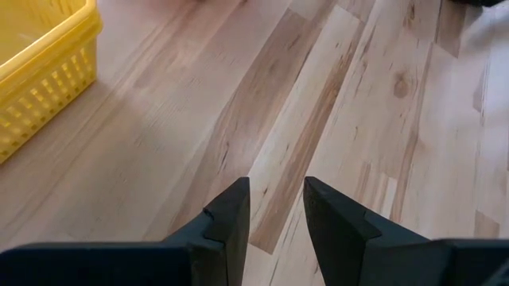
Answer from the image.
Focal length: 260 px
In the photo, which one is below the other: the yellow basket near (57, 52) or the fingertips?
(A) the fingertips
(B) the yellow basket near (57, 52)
A
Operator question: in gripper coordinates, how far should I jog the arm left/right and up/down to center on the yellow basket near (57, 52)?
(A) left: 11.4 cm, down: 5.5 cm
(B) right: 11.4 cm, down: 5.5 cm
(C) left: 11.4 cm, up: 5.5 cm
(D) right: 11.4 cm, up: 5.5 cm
C
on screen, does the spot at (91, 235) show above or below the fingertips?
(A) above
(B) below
B
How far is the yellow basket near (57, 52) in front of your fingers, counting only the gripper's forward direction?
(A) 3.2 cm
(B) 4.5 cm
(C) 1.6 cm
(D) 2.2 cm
B
